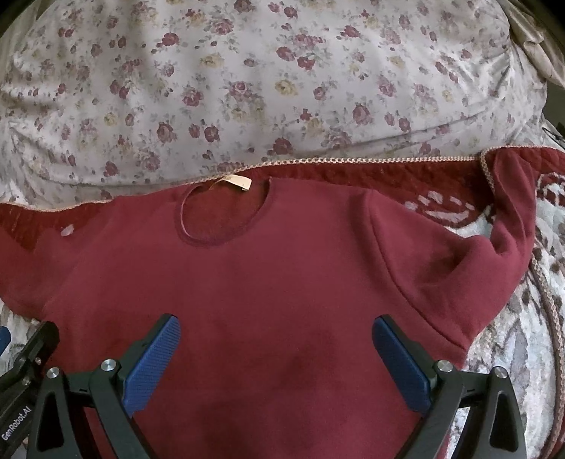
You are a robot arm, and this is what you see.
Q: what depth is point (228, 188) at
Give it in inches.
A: 10.1 inches
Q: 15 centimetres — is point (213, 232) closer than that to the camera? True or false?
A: False
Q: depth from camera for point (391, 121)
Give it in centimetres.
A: 27.6 centimetres
